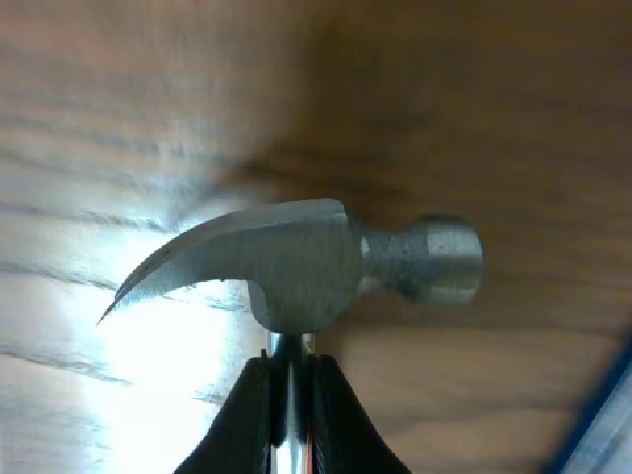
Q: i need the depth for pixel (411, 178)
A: About 9.3 cm.
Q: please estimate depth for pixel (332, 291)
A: About 7.7 cm.
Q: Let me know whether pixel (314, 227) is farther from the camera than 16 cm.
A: No.
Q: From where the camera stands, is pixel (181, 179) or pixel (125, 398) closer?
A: Pixel (181, 179).
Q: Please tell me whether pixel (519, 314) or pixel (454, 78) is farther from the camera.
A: Pixel (519, 314).
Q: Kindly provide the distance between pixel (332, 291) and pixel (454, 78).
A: About 4.9 cm.
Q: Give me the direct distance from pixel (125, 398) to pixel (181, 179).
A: About 6.4 cm.
